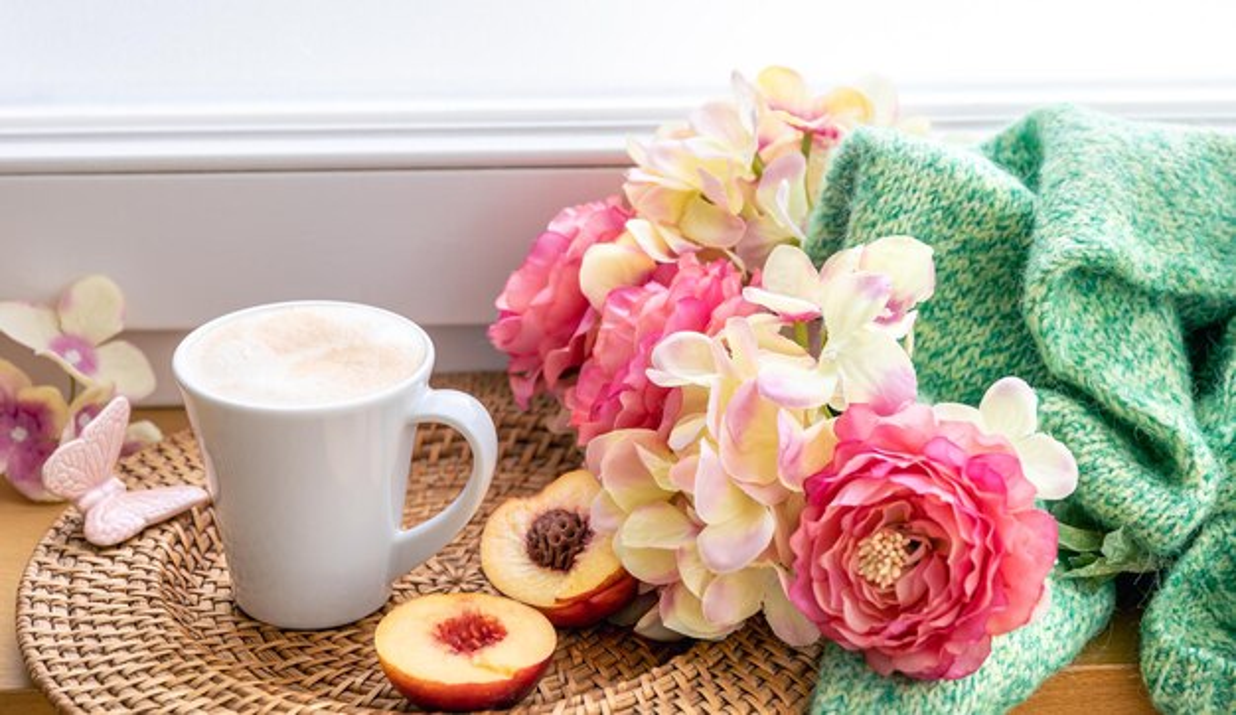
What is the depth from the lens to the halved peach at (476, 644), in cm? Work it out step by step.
Opposite edges: (374, 646), (557, 646)
True size across the line of sight: about 6.2 cm
Apparent size = 557 - 374 = 183 px
Focal length: about 2670 px
Depth = focal length * true size / apparent size = 2670 * 6.2 / 183 = 90.5 cm
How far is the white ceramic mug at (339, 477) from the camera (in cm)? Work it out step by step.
Opposite edges: (325, 299), (325, 629)
True size across the line of sight: about 11.4 cm
Apparent size = 629 - 299 = 330 px
Depth = focal length * true size / apparent size = 2670 * 11.4 / 330 = 92.2 cm
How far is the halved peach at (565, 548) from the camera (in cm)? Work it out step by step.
Opposite edges: (550, 482), (604, 619)
True size across the line of sight: about 5.3 cm
Apparent size = sqrt((604 - 550)^2 + (619 - 482)^2) = 147 px
Depth = focal length * true size / apparent size = 2670 * 5.3 / 147 = 96.3 cm
